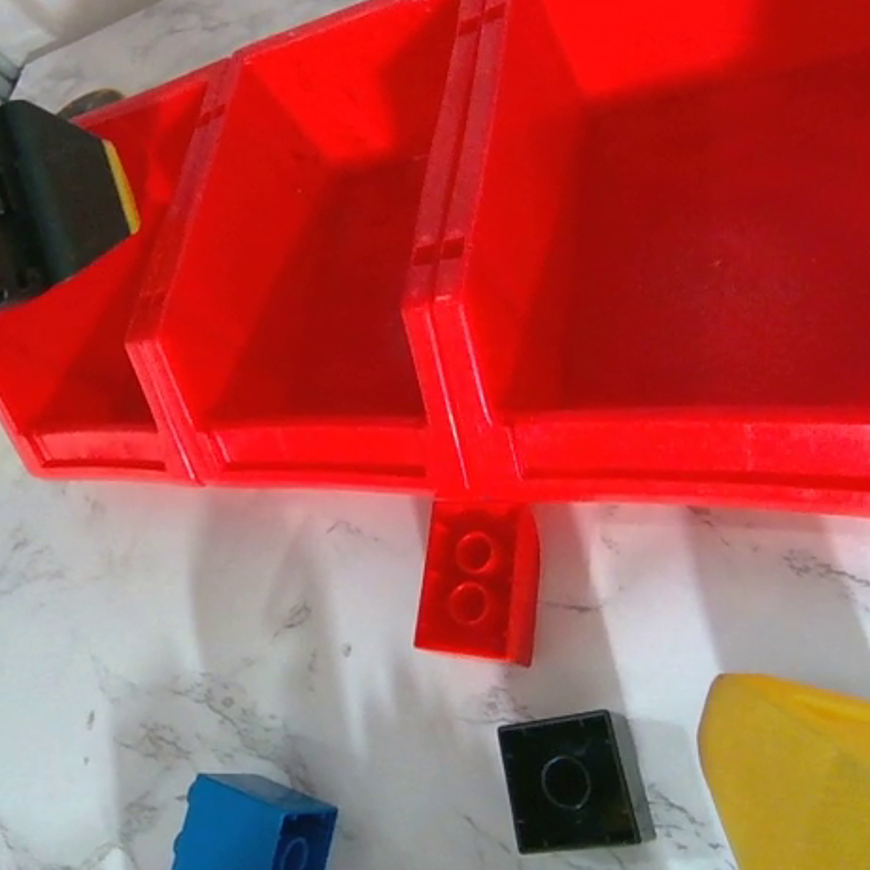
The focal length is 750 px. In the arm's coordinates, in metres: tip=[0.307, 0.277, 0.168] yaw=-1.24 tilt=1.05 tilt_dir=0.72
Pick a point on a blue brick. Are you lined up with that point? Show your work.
Blue brick: at (246, 821)
Spot straight below the gripper: (620, 771)
Error right in the picture ≈ -0.115 m
Error up in the picture ≈ -0.011 m
Picture right, in the arm's axes = (cos(yaw), sin(yaw)) = (cos(-1.24), sin(-1.24)) = (0.325, -0.946)
Picture up, in the arm's axes = (-sin(yaw), cos(yaw)) = (0.946, 0.325)
Move = error right × picture right + error up × picture up = -0.115 × (0.325, -0.946) + (-0.011) × (0.946, 0.325) = (-0.048, 0.105) m
Target = tip + move = (0.307, 0.277) + (-0.048, 0.105) = (0.259, 0.382) m
Distance to move = √((-0.048)² + 0.105²) = 0.115 m
Lined up (within 0.02 m)? 0.115 ≥ 0.02, so no
